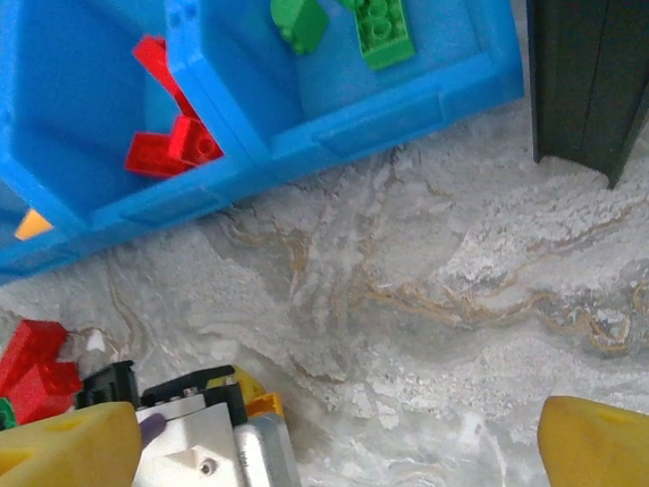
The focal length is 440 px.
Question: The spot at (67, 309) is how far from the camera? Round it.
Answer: 16 inches

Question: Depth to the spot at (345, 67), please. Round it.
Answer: 13 inches

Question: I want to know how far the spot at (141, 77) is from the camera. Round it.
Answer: 16 inches

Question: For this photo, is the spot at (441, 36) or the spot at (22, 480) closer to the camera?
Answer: the spot at (22, 480)

